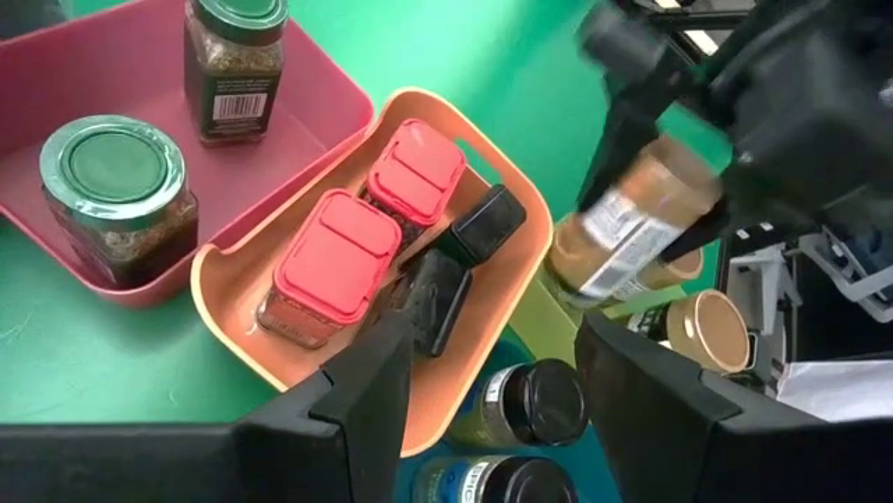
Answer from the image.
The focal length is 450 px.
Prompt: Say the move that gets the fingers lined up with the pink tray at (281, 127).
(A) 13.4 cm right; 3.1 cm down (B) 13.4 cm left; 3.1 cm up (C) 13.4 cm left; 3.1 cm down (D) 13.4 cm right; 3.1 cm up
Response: (B) 13.4 cm left; 3.1 cm up

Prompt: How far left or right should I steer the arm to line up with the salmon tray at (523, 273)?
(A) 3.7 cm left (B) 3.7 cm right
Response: (B) 3.7 cm right

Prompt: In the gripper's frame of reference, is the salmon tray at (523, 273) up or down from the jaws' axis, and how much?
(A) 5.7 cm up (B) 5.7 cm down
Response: (B) 5.7 cm down

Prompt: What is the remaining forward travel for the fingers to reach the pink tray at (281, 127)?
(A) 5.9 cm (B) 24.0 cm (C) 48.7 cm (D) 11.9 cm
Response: (B) 24.0 cm

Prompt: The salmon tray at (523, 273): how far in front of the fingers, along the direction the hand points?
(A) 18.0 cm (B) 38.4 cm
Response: (A) 18.0 cm

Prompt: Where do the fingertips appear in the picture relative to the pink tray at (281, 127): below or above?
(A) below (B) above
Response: (A) below

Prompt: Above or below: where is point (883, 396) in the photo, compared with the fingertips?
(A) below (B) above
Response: (A) below

